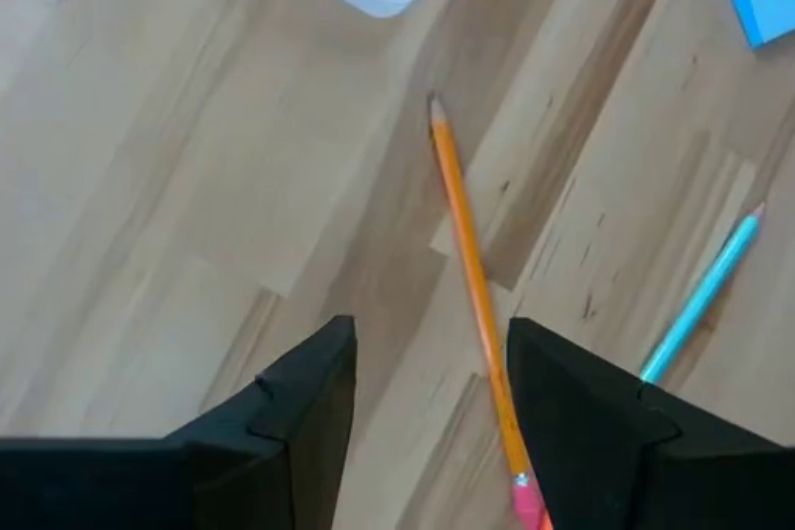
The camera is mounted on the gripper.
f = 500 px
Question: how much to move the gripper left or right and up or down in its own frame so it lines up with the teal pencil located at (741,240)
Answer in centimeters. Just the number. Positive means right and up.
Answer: (15.9, -2.1)

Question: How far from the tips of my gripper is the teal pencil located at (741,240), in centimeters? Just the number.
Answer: 21.0

